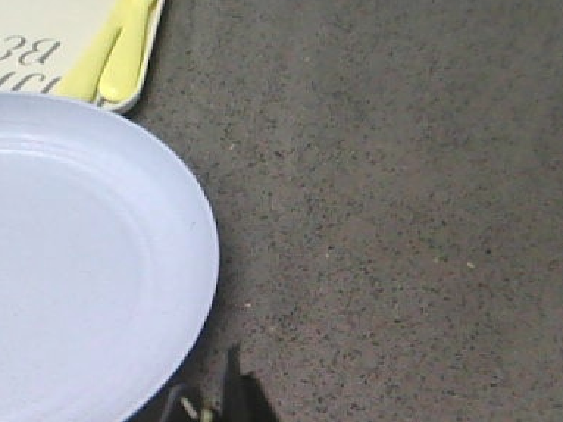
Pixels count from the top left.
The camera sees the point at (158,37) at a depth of 49 centimetres.
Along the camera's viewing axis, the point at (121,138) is 38 centimetres out.
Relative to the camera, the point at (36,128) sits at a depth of 39 centimetres.
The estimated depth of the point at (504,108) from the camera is 48 centimetres.
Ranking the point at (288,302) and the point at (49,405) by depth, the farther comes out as the point at (288,302).
